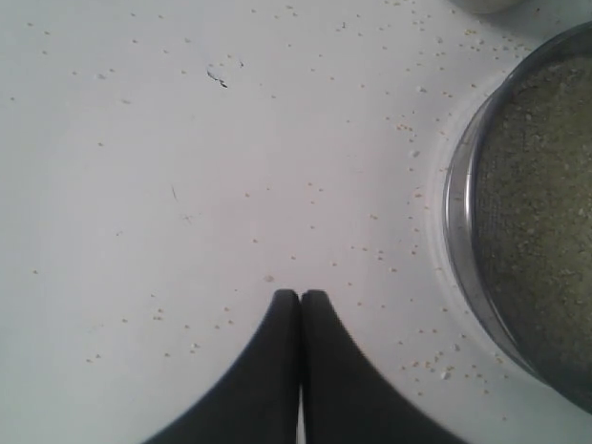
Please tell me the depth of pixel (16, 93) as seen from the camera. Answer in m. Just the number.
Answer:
0.258
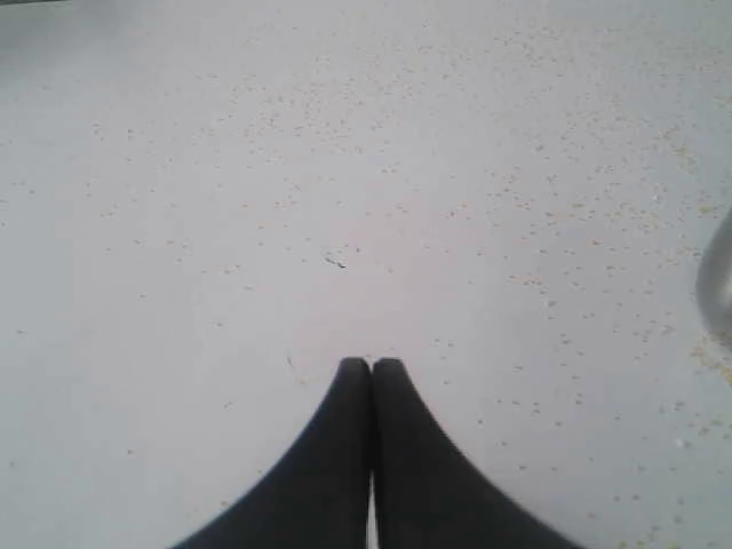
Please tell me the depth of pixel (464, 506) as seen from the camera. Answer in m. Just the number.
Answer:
0.067
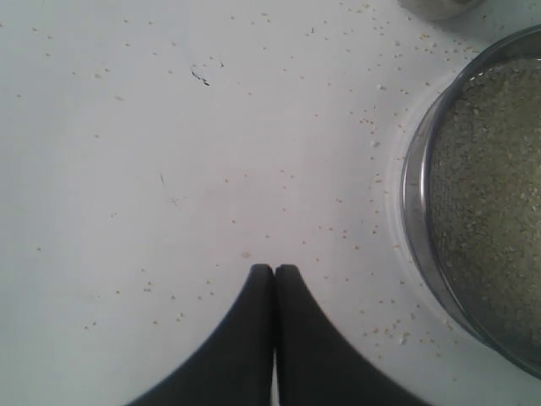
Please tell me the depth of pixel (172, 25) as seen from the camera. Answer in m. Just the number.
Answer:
0.277
